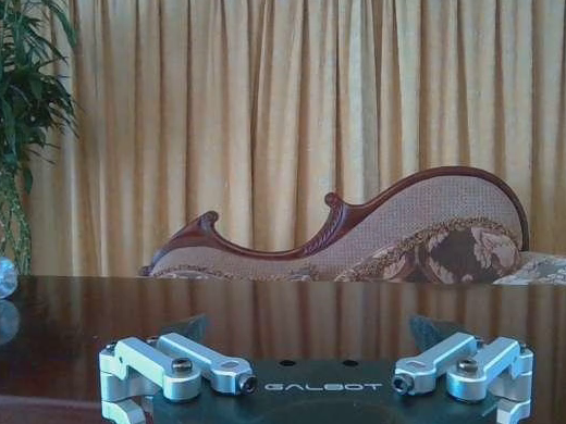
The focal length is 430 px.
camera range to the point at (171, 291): 655 mm
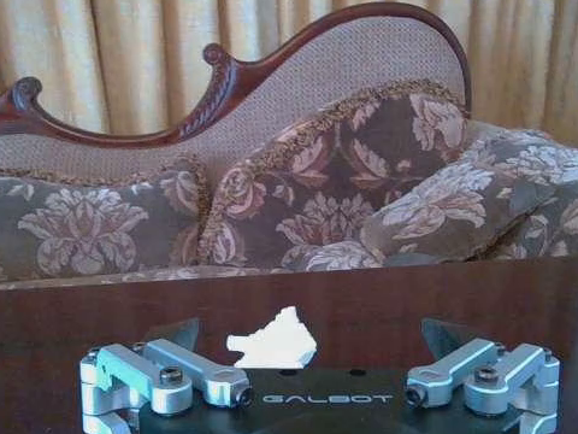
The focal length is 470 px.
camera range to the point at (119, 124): 1985 mm
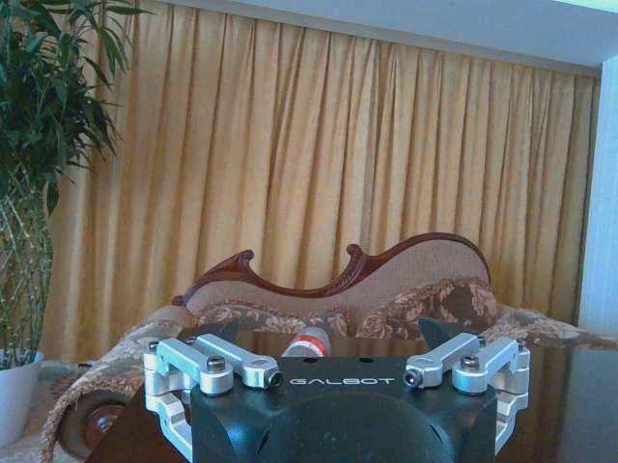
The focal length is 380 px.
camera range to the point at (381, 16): 2191 mm
